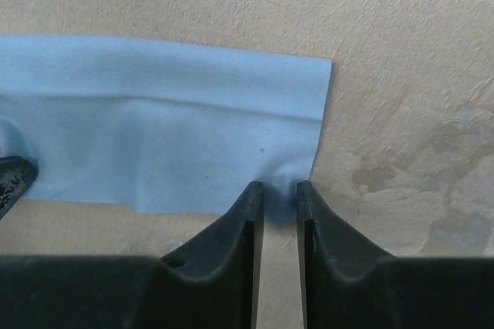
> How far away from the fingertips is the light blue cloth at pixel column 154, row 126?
around 53 mm
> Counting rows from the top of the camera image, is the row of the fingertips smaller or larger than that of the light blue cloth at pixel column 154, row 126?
larger
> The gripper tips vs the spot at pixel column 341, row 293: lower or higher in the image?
higher
